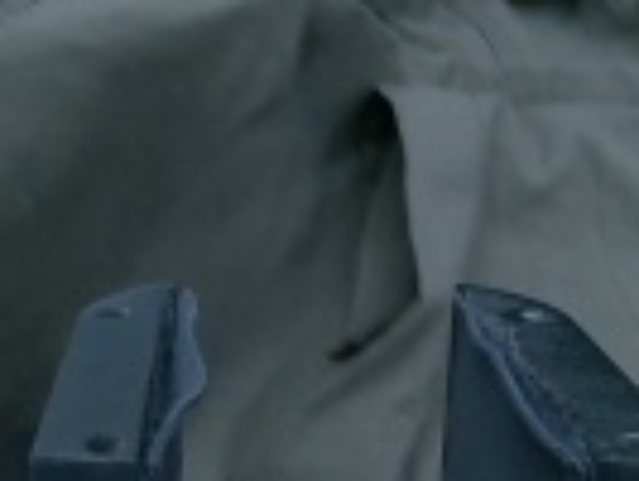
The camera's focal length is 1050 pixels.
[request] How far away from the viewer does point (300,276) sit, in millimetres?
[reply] 216 millimeters
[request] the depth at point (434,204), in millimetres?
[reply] 217 millimeters
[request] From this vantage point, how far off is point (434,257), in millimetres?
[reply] 214 millimeters
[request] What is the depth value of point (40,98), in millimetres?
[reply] 172 millimeters
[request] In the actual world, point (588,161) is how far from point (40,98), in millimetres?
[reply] 122 millimeters
